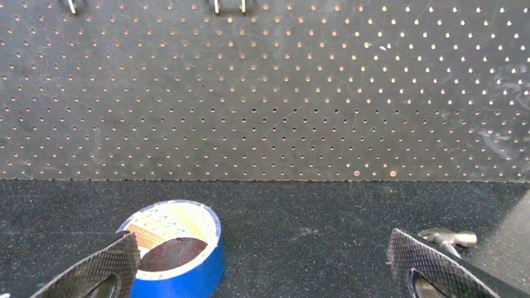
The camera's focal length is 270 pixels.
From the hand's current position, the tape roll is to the left.
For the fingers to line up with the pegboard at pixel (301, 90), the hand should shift 4.0 cm to the right.
